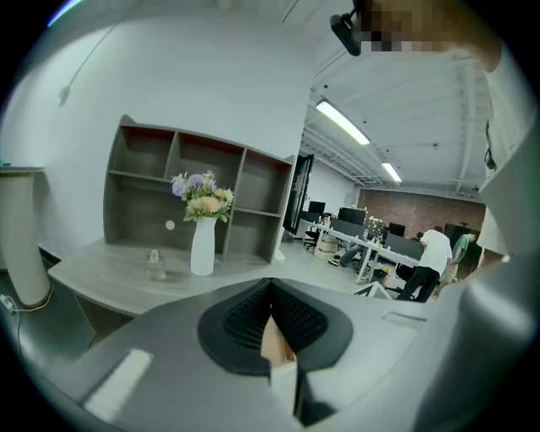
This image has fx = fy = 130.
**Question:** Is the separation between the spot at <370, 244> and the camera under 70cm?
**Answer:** No

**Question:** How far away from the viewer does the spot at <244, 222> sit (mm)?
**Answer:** 703mm

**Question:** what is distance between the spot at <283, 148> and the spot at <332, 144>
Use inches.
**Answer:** 99.6in

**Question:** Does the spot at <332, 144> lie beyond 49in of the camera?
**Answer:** Yes

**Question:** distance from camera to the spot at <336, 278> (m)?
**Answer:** 1.941m

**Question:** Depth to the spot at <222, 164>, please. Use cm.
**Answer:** 59.9cm

